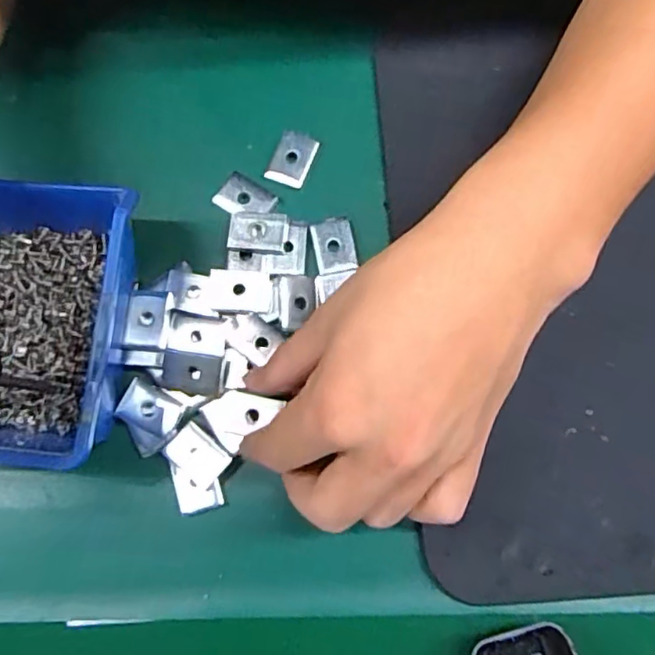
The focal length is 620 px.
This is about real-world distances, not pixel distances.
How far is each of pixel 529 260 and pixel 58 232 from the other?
21.5 centimetres

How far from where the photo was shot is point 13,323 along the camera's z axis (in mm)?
291

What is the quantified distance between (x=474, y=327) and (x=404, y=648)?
167mm

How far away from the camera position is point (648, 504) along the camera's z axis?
0.274 m

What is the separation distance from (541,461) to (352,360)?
12.3 cm

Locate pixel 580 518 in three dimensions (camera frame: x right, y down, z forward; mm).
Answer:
(111, 84, 271)

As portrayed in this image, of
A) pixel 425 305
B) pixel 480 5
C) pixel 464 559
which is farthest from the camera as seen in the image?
pixel 480 5

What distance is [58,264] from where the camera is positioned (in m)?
0.291

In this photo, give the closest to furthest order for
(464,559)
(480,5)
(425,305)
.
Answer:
(425,305) < (464,559) < (480,5)

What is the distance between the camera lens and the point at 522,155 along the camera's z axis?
0.213 meters

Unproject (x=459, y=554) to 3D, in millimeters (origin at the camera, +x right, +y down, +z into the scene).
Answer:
(58, 100, 272)

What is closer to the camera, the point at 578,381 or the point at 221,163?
the point at 578,381

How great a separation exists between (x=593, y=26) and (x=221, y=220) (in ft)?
0.606

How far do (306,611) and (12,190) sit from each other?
22.8 centimetres

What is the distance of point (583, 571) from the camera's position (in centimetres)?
26.6

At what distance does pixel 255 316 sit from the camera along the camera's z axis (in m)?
0.296

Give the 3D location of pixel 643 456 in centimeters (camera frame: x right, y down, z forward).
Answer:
(14.3, 5.8, 27.9)

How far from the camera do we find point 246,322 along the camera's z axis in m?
0.296

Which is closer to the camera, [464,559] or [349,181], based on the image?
[464,559]

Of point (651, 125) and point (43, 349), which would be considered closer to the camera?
point (651, 125)

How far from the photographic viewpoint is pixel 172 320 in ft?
0.961

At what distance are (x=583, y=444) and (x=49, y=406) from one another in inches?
9.60

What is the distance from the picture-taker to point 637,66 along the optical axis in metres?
0.216
